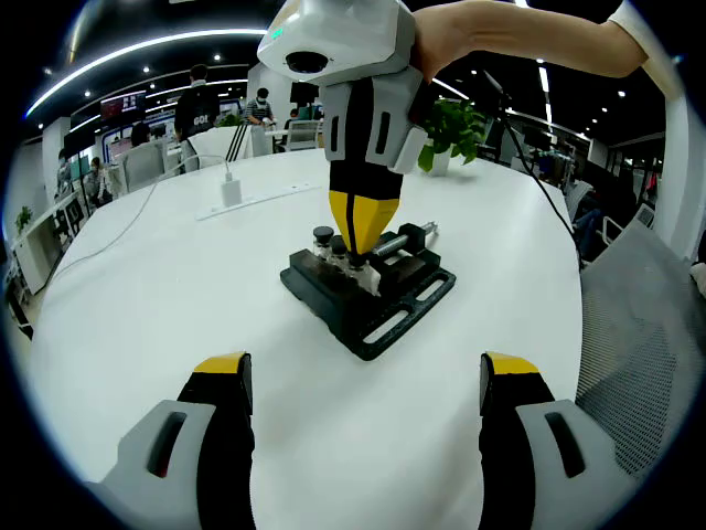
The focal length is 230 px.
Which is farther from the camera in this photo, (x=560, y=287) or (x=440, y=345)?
(x=560, y=287)

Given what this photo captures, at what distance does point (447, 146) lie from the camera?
2.131 ft

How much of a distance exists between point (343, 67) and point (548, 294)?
13.84 inches

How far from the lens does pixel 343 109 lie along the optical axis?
0.457 ft

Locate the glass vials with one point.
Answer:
(332, 258)

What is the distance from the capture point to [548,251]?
36.4 cm

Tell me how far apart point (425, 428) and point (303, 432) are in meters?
0.08

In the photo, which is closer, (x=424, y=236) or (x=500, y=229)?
(x=424, y=236)

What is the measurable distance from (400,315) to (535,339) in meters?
0.15

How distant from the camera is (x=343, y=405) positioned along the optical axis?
13.8 cm

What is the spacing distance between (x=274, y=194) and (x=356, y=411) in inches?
18.40

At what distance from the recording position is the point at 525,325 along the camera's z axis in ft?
0.67

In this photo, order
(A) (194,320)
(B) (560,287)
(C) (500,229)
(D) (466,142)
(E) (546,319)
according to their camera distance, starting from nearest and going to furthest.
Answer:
(A) (194,320), (E) (546,319), (B) (560,287), (C) (500,229), (D) (466,142)

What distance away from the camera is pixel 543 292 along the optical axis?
25.3 centimetres

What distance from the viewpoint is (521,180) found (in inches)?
40.69

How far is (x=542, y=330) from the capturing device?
0.20m

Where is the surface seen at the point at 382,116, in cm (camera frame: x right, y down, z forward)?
(1.3, -8.4, 12.1)

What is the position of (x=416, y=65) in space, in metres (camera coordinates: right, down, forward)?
(0.033, -0.113, 0.101)
